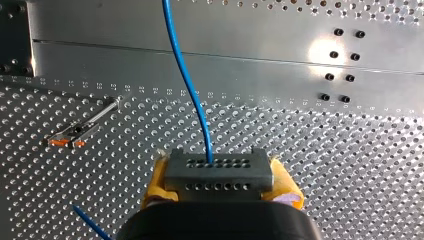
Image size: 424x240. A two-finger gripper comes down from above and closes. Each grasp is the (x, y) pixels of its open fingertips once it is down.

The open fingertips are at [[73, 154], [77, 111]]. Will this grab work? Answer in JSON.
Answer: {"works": true}

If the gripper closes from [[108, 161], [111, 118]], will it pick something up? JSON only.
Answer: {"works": false, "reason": "misses"}

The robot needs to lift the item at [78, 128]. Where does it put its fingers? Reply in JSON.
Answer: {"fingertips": [[72, 115], [73, 150]]}

